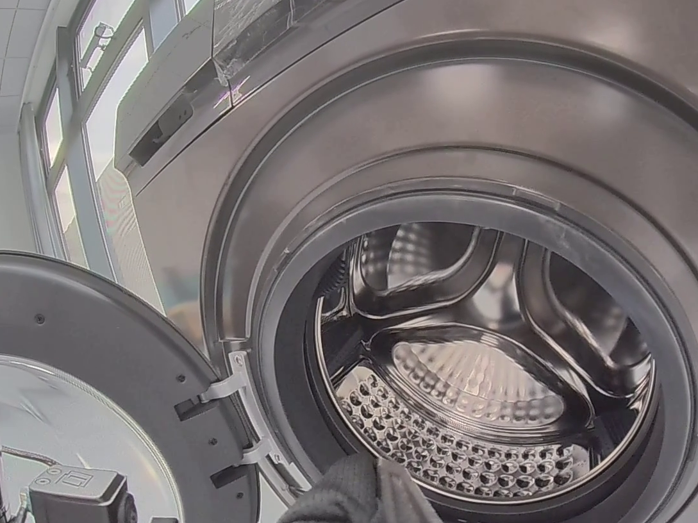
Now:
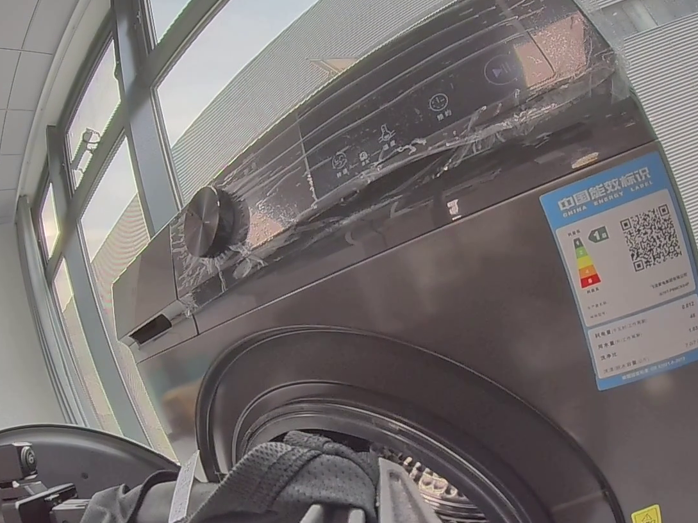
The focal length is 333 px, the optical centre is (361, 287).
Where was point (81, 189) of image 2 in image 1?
[89, 89]
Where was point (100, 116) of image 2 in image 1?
[116, 10]
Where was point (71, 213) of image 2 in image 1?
[76, 116]
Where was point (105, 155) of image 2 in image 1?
[118, 50]
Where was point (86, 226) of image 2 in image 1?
[92, 129]
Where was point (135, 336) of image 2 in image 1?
[137, 153]
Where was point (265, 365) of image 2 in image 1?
[334, 133]
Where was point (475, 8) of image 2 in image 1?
out of view
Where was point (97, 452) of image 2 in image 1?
[64, 287]
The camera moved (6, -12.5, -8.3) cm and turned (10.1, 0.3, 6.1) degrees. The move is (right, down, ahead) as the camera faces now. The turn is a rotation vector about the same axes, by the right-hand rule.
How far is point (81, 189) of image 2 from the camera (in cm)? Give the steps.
In image 1: (89, 89)
Lens distortion: too large to triangulate
Estimated depth ≈ 192.6 cm
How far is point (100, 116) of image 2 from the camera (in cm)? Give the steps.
In image 1: (116, 10)
Lens distortion: too large to triangulate
Estimated depth ≈ 168.2 cm
